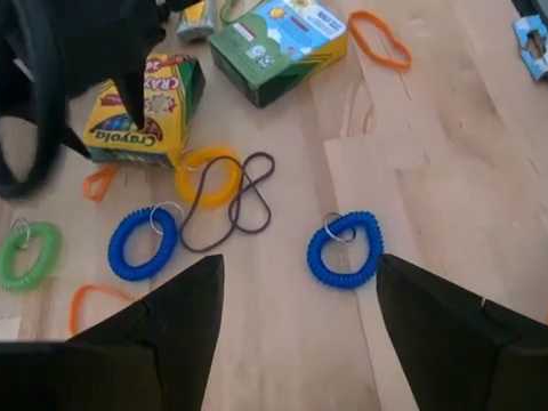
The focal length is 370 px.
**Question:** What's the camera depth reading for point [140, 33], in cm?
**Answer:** 16.3 cm

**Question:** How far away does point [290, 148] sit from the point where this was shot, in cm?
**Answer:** 29.0 cm

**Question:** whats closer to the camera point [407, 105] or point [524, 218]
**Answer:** point [524, 218]

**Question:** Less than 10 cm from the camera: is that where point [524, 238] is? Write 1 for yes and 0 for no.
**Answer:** 0

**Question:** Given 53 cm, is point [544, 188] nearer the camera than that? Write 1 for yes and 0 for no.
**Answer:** 1

